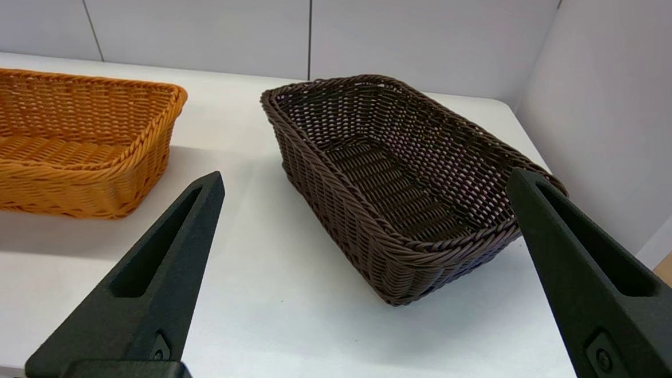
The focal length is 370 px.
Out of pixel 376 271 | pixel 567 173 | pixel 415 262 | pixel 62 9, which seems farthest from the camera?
pixel 62 9

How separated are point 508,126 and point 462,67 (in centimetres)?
13.3

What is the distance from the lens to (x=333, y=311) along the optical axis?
31.3 centimetres

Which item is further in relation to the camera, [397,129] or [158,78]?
[158,78]

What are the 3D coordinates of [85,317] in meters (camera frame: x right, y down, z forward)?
(-0.048, 0.024, 0.068)

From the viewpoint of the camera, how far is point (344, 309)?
315mm

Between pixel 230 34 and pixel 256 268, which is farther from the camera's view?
pixel 230 34

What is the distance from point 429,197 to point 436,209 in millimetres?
20

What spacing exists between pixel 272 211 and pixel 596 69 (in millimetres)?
450

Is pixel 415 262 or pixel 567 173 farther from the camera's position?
pixel 567 173

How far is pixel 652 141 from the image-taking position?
1.259ft

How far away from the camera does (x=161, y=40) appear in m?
0.656

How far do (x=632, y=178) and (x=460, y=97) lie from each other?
12.80 inches

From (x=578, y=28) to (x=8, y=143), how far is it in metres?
0.779

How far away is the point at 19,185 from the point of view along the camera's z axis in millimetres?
337

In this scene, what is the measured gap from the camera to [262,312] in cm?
30.8

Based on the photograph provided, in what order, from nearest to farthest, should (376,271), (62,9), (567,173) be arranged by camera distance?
1. (376,271)
2. (567,173)
3. (62,9)

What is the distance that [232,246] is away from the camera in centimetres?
36.3

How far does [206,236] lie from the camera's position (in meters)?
0.105

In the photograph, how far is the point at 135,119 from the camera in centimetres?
46.0

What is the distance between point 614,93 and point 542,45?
0.211 metres

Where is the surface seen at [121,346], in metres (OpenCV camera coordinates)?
(-0.038, 0.028, 0.063)

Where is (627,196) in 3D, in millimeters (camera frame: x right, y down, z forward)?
(322, 9, 411)
